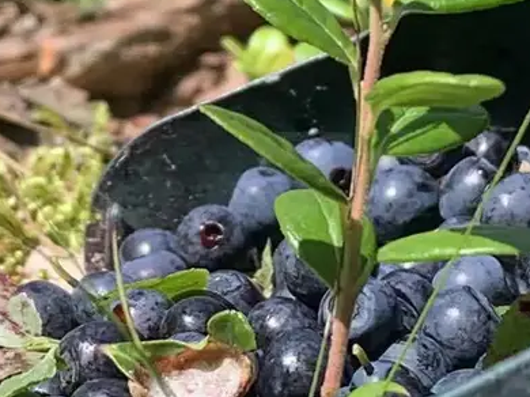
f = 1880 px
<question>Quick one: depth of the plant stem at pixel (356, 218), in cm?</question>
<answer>Depth: 16.9 cm.</answer>
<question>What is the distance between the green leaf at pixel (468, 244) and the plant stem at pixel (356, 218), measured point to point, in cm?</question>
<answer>Looks like 1.0 cm.</answer>
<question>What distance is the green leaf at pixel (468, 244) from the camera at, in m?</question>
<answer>About 0.167 m.</answer>
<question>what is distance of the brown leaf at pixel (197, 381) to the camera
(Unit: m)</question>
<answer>0.191 m from the camera.</answer>
